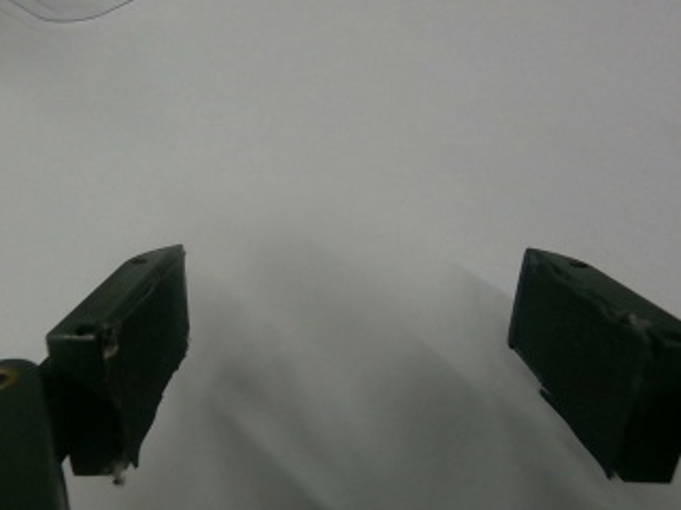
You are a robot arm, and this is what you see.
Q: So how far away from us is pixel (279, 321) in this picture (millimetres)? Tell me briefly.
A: It's 131mm away.
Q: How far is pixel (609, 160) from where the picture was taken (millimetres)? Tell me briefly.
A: About 181mm.
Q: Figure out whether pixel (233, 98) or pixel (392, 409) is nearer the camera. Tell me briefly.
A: Pixel (392, 409).
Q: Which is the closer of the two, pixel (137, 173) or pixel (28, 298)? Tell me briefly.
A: Pixel (28, 298) is in front.
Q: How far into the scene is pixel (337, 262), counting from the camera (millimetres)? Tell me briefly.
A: Somewhere near 145mm.
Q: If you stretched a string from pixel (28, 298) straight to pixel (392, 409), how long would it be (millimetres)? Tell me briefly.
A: approx 108mm
